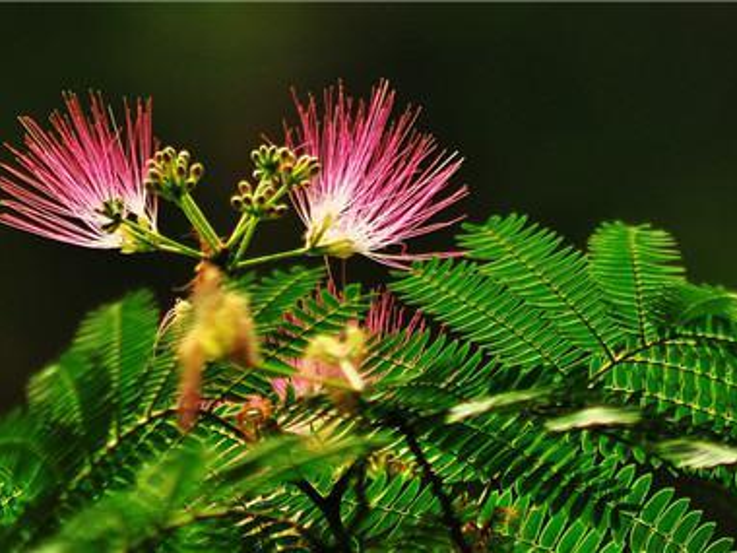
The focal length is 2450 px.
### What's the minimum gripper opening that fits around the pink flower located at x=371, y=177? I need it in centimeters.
~3.7 cm

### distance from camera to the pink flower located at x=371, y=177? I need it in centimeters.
~47.5 cm

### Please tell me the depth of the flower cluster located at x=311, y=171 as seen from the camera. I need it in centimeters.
~47.8 cm

